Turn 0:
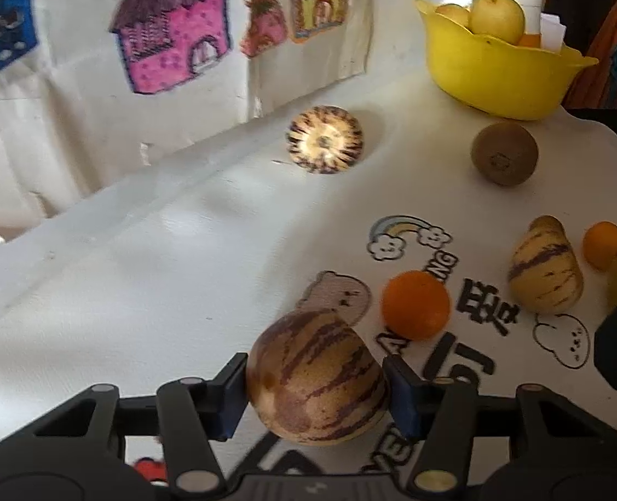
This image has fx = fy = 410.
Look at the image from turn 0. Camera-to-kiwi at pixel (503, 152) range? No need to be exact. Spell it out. twenty-eight centimetres
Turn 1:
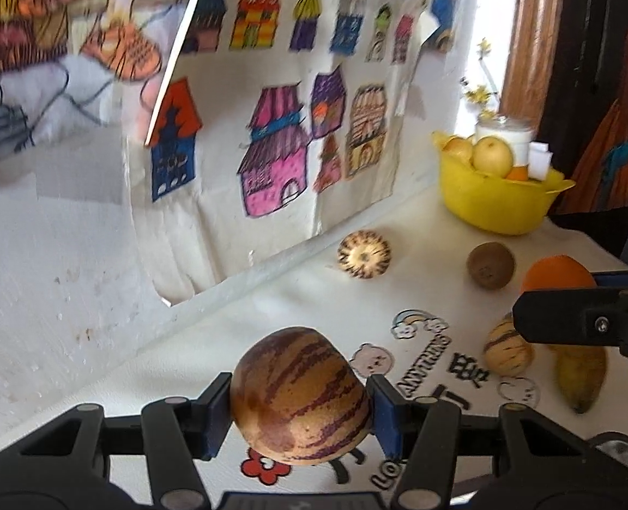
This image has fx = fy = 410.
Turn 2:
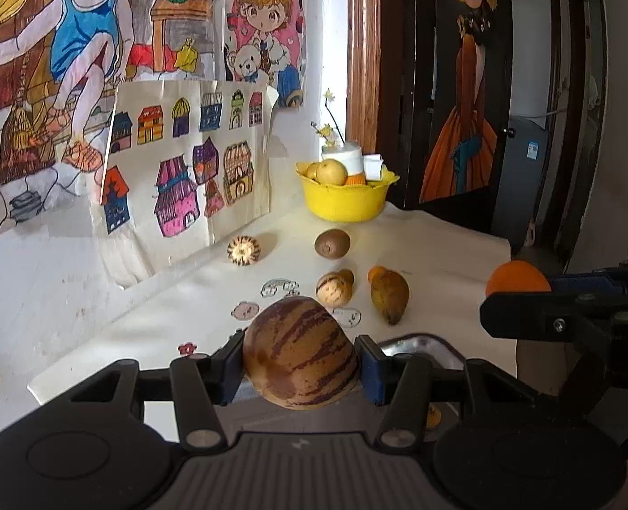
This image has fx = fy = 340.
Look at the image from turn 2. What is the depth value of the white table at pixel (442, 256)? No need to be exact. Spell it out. fifty-nine centimetres
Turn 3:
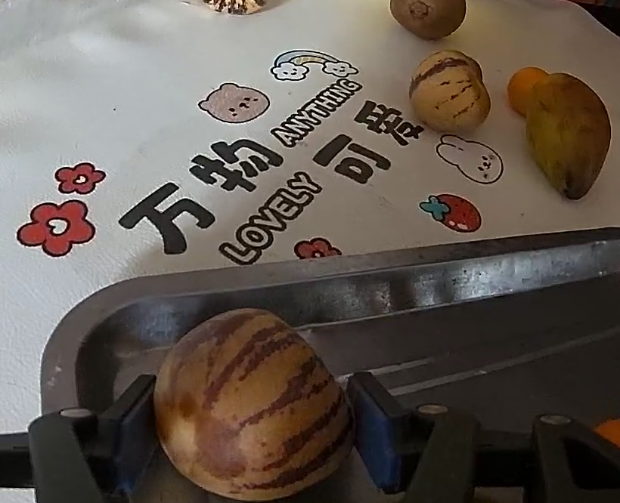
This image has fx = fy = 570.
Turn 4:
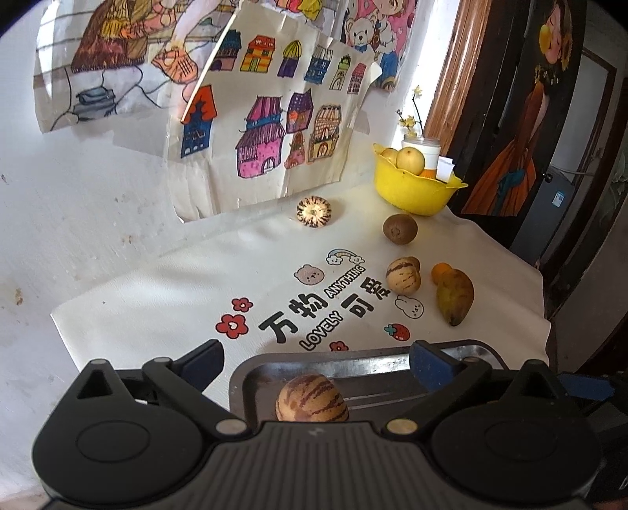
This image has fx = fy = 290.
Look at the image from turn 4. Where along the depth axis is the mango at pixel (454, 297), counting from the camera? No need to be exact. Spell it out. thirty-four centimetres
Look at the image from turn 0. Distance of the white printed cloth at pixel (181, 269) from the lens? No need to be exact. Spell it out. twenty-one centimetres
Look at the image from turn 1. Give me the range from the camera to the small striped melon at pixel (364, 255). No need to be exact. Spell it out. forty centimetres
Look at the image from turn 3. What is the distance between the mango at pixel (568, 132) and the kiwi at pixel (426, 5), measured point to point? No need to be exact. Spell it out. sixteen centimetres
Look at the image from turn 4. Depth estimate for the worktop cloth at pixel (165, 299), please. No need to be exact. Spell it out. twenty-seven centimetres
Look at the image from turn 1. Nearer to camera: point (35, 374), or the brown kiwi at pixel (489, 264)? point (35, 374)
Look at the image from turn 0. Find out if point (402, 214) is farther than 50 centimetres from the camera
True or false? false
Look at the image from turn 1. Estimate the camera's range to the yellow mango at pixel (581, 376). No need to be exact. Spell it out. twenty-seven centimetres
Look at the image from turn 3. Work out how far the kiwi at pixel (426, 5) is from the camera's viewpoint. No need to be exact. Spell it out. thirty-seven centimetres
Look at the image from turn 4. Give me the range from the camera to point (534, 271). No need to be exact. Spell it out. fifty-five centimetres
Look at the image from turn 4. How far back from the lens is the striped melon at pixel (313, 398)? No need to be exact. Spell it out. eighteen centimetres
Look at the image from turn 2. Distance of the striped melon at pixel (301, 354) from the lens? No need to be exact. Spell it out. twelve centimetres
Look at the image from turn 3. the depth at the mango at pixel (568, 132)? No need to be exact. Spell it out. twenty-eight centimetres
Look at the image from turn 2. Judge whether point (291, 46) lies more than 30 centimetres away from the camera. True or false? true
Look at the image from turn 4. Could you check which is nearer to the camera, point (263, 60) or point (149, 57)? point (149, 57)
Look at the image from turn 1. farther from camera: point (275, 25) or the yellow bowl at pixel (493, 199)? the yellow bowl at pixel (493, 199)
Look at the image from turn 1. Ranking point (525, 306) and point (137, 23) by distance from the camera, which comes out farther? point (137, 23)
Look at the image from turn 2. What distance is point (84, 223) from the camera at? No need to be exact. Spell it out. thirty-two centimetres
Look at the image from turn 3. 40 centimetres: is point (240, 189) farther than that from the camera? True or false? false
